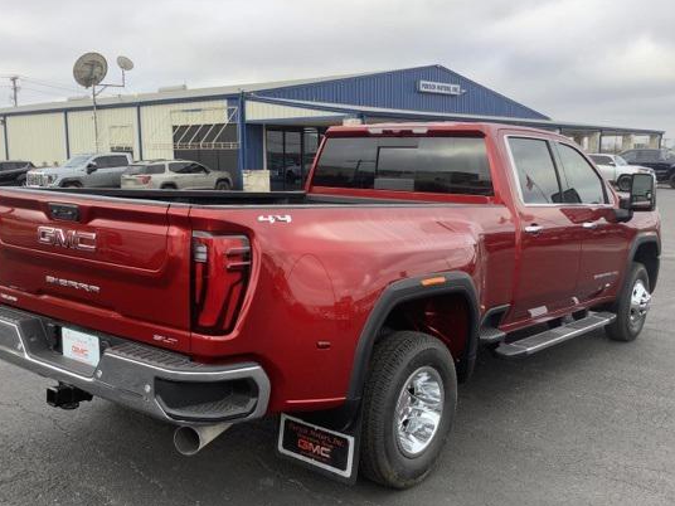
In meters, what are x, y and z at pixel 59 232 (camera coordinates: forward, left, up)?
(3.22, 1.31, 0.10)

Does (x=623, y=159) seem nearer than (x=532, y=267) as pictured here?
No

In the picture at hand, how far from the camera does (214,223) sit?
2.68 m

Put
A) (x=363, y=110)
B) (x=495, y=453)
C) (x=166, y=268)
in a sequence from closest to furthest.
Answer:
(x=166, y=268) → (x=495, y=453) → (x=363, y=110)

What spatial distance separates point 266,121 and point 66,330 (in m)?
28.0

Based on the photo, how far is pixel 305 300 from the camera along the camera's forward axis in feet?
9.40

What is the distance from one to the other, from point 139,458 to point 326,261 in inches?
69.6

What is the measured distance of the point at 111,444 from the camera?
13.1ft

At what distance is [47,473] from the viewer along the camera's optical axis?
3.59 m

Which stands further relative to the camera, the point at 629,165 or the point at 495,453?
the point at 629,165

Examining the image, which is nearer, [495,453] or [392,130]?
[495,453]

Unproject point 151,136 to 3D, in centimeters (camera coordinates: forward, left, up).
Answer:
(3560, 962, 603)

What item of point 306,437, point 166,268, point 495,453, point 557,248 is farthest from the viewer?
point 557,248

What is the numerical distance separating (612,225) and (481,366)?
160 cm

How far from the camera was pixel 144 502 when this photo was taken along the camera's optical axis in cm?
333

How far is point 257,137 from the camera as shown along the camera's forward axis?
3202 cm

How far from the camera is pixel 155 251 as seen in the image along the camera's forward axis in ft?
9.21

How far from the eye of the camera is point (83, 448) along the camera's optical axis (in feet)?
12.8

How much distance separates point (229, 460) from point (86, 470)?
2.51 ft

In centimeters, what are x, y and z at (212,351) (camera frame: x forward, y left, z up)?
(272, 50, -39)

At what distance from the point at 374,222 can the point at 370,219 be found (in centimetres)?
3

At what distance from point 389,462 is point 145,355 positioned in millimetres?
1295

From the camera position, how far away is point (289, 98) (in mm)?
32704
